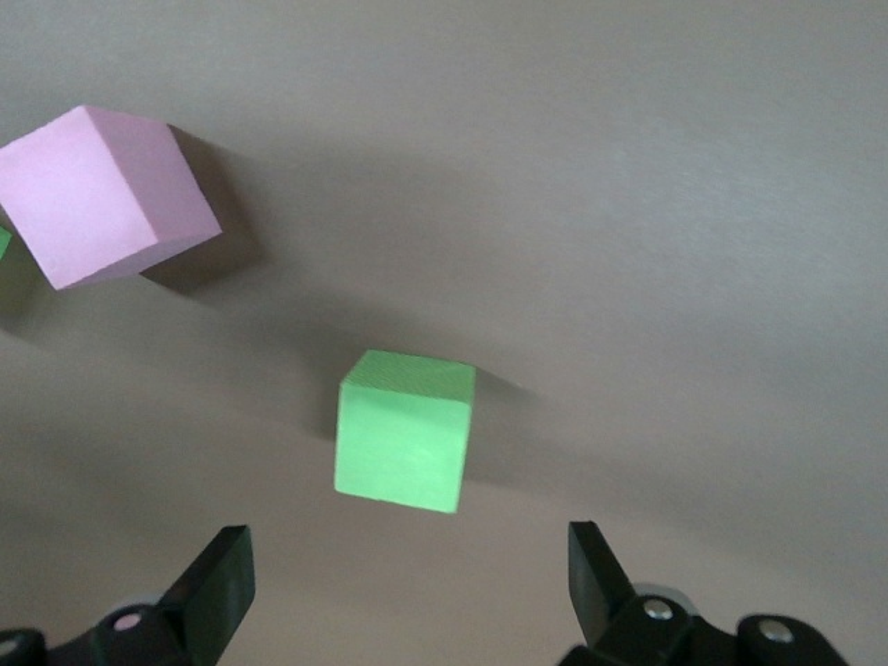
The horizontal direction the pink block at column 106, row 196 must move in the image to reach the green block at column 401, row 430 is right.
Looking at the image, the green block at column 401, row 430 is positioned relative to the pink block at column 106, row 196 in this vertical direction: down.
